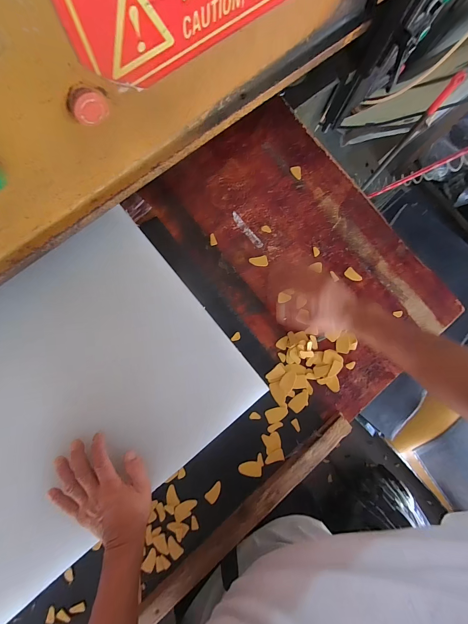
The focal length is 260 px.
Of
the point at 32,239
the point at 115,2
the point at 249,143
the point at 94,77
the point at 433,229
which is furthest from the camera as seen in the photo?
the point at 433,229

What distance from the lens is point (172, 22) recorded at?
0.308 metres

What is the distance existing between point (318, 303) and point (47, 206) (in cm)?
43.8

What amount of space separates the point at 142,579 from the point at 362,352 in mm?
566

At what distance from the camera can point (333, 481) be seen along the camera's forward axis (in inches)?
53.13

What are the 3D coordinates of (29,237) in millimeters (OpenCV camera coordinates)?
(-318, -116, 411)

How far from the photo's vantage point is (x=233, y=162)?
562mm

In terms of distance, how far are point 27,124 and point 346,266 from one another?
54.8 cm

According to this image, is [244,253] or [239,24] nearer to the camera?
[239,24]

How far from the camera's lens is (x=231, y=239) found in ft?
1.773

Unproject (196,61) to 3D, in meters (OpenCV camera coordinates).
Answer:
(-0.052, -0.351, 0.371)

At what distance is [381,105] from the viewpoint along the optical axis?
1326 millimetres

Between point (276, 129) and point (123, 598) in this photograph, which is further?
point (276, 129)

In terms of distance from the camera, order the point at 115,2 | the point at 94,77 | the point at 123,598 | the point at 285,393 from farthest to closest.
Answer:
1. the point at 285,393
2. the point at 123,598
3. the point at 94,77
4. the point at 115,2

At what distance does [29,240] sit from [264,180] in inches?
17.55

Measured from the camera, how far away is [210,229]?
0.539 metres

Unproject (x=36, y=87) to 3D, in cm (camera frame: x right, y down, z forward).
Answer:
(-20.3, -23.0, 27.2)

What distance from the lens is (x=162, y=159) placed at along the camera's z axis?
45.1cm

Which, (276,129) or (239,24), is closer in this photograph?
(239,24)

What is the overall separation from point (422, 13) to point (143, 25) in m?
0.673

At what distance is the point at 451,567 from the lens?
0.668ft

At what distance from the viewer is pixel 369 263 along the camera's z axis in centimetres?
56.0

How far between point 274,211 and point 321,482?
4.574ft
